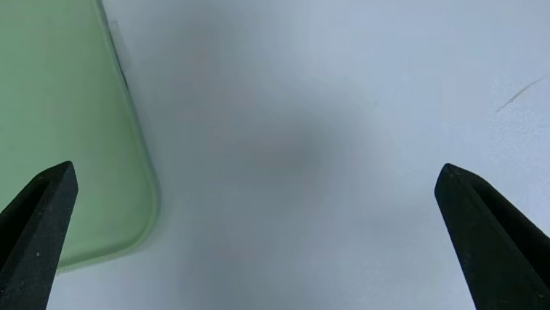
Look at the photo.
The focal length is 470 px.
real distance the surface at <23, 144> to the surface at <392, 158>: 23.8 cm
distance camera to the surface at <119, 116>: 29.2 cm
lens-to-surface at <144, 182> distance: 29.0 cm
